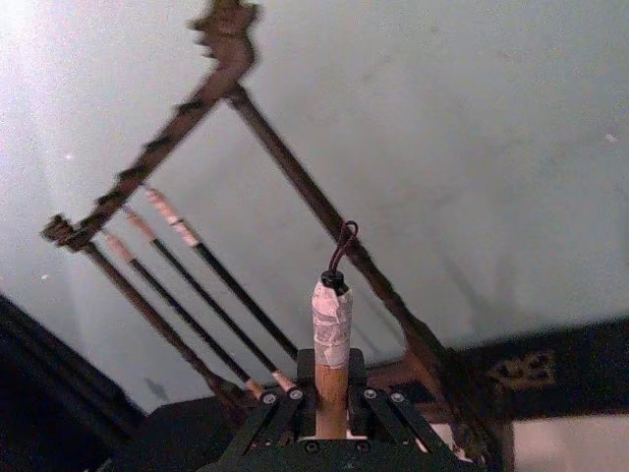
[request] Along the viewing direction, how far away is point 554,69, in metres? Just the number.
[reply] 0.254
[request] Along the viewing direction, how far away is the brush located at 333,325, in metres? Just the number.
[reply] 0.139
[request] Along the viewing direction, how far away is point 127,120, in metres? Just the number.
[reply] 0.424
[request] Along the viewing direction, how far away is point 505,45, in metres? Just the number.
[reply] 0.257
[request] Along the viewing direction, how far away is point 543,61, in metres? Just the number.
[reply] 0.254
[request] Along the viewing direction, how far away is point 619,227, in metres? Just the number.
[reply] 0.295
